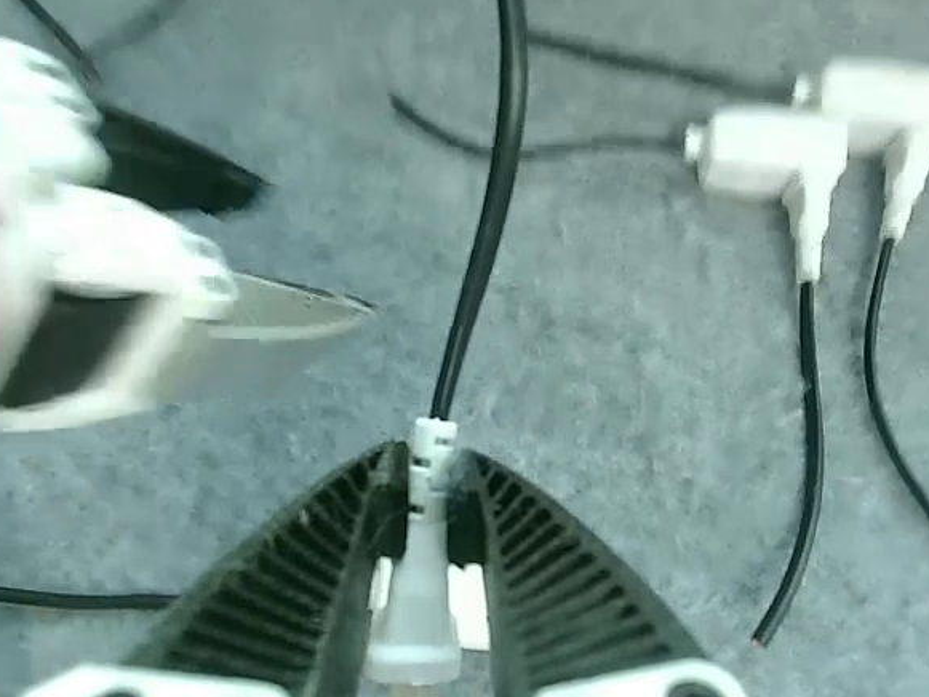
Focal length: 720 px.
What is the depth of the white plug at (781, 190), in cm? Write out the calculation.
Actual size ≈ 4.7 cm
Edges: (698, 171), (829, 202)
Size in the image = sqrt((829 - 698)^2 + (202 - 171)^2) = 135 px
Distance from the camera = focal length * actual size / size in the image = 720 * 4.7 / 135 = 25.1 cm
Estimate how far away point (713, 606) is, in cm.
23.2
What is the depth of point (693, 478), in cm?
24.6
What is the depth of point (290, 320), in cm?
16.7
